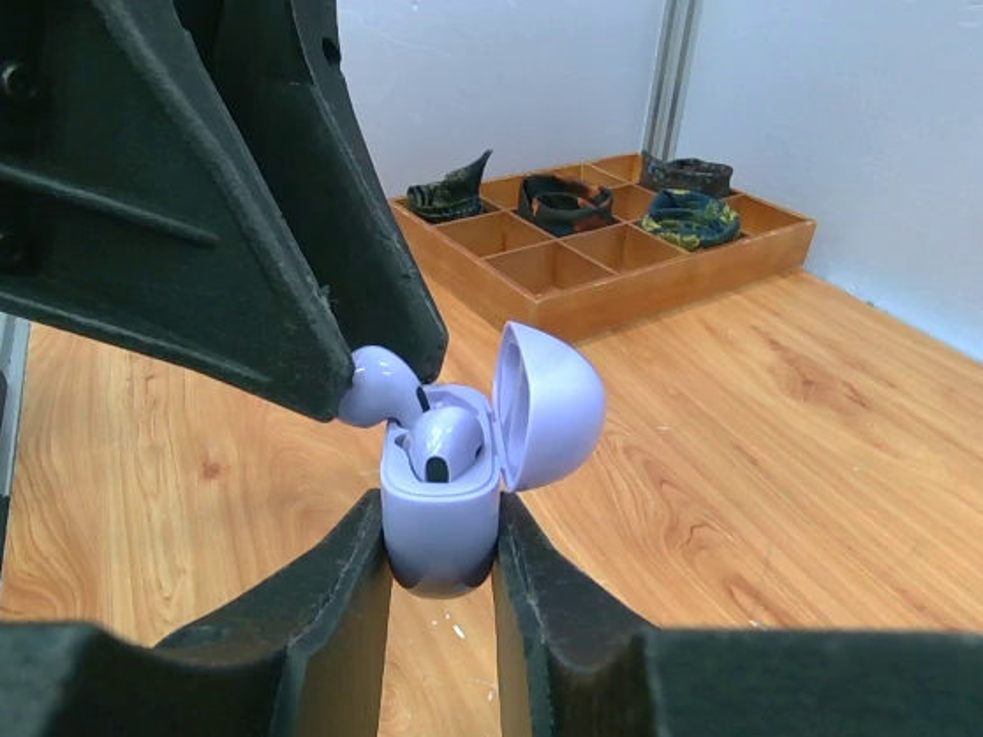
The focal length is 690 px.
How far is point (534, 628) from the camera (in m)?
0.079
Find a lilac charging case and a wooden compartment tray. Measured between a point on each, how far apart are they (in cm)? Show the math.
Lilac charging case: at (543, 424), depth ≈ 10.7 cm
Wooden compartment tray: at (610, 298), depth ≈ 56.4 cm
Gap across the image ≈ 14.2 cm
Depth gap = 56.4 - 10.7 = 45.7 cm
Straight-line distance = √(gap across the image² + depth gap²) = √(14.2² + 45.7²) = 47.9 cm
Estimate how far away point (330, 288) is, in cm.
15.0
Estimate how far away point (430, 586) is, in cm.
11.7
